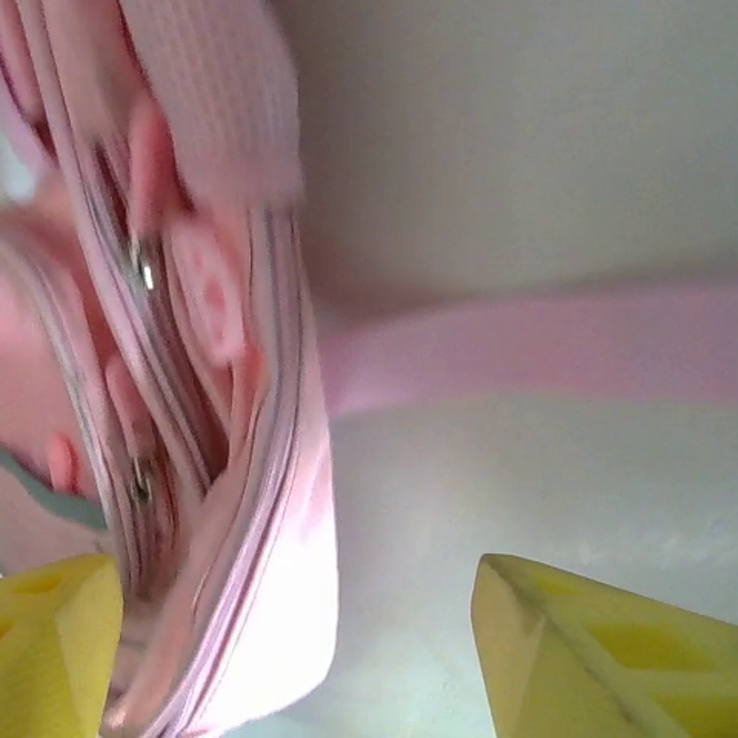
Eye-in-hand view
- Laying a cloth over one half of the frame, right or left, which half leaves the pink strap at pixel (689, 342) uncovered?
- left
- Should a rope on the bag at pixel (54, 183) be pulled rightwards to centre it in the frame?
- yes
